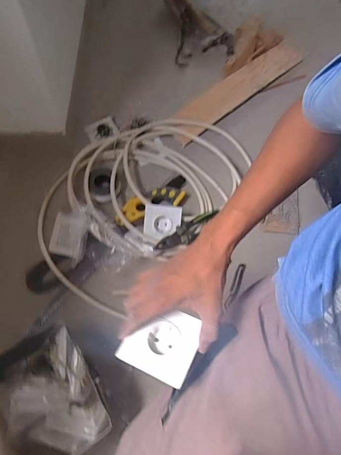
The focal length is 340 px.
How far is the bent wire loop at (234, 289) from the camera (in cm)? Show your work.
Edge pixels: (243, 263), (227, 308)
True size: about 11.0 cm
Apparent size = sqrt((243 - 227)^2 + (308 - 263)^2) = 48 px
Depth = focal length * true size / apparent size = 340 * 11.0 / 48 = 77.9 cm
